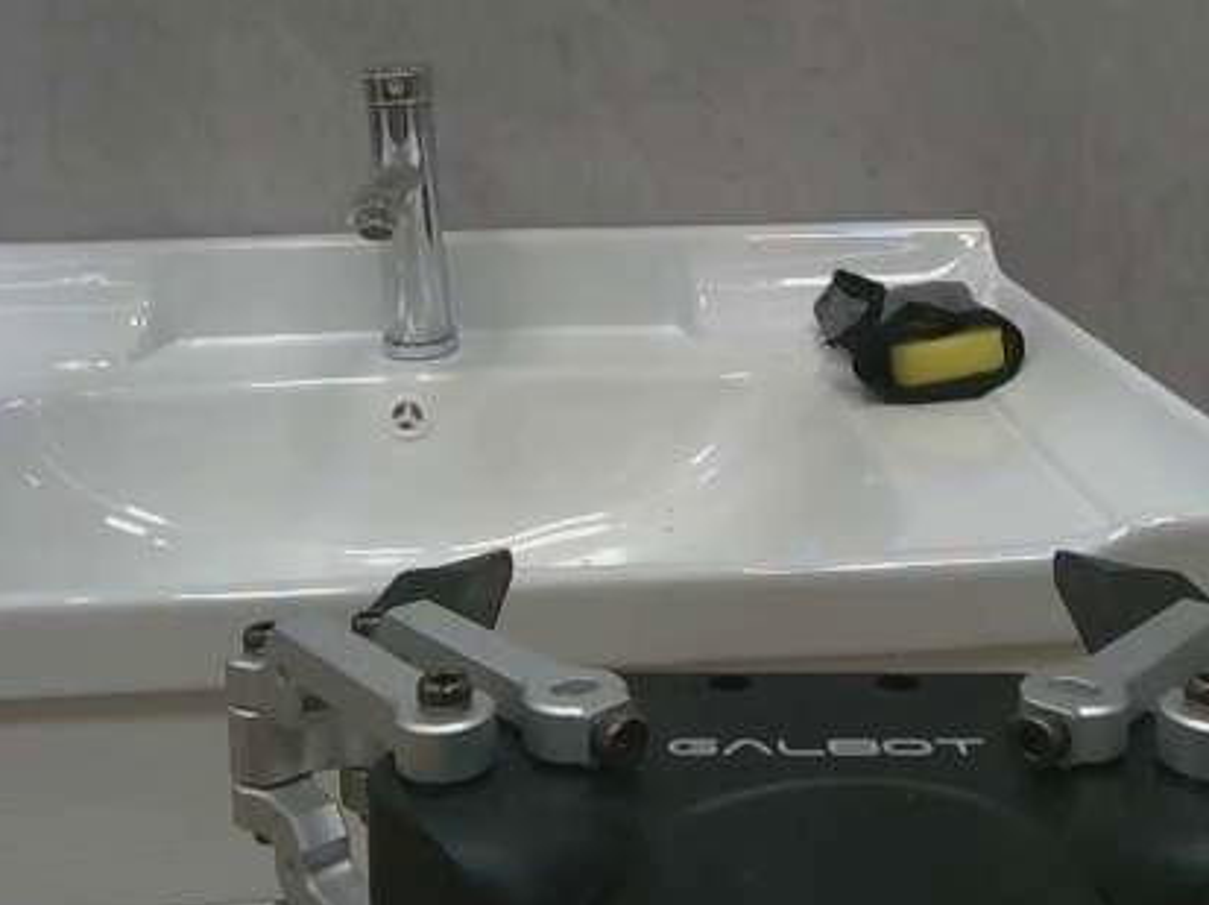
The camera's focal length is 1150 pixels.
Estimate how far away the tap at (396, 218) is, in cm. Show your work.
Actual size ≈ 18.9 cm
Opposite edges: (380, 69), (412, 357)
Apparent size = √((412 − 380)² + (357 − 69)²) = 290 px
Distance = focal length × actual size / apparent size = 1150 × 18.9 / 290 = 74.9 cm
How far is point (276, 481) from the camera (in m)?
0.71
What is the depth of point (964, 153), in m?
0.84
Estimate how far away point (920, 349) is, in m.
0.66
